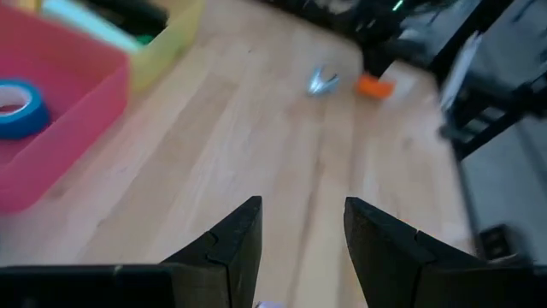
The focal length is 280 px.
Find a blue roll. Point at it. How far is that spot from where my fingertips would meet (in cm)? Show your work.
Where the fingertips would meet: at (301, 205), depth ≈ 11.0 cm
Blue roll: at (23, 122), depth ≈ 26.8 cm
Forward = object depth - fingertip depth = 26.8 - 11.0 = 15.8 cm
Right of the fingertips ≈ -25.6 cm
Down from the fingertips ≈ -5.3 cm
Distance = √(forward² + right² + down²) = √(15.8² + (-25.6)² + (-5.3)²) = 30.5 cm
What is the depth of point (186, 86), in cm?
38.6
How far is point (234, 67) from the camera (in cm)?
44.1
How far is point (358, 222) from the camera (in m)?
0.09
